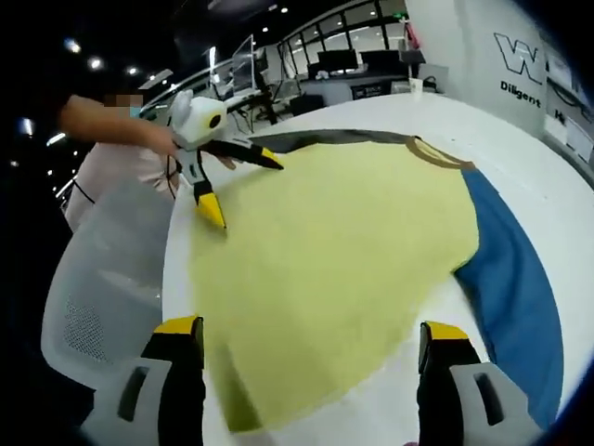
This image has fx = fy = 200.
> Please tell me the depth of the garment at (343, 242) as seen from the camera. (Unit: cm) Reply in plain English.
In this image, the depth of the garment at (343, 242) is roughly 19.6 centimeters.
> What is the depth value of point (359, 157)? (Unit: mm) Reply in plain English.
The z-distance from the camera to point (359, 157) is 298 millimeters.
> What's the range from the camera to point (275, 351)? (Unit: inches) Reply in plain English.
In this image, the depth of point (275, 351) is roughly 5.3 inches.
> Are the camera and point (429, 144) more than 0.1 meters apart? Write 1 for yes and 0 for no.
1
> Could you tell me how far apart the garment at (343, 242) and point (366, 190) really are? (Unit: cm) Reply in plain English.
The estimated distance from point (366, 190) to the garment at (343, 242) is 8.4 centimeters.
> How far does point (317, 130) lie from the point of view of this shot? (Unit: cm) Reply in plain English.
In camera coordinates, point (317, 130) has a depth of 43.9 centimeters.
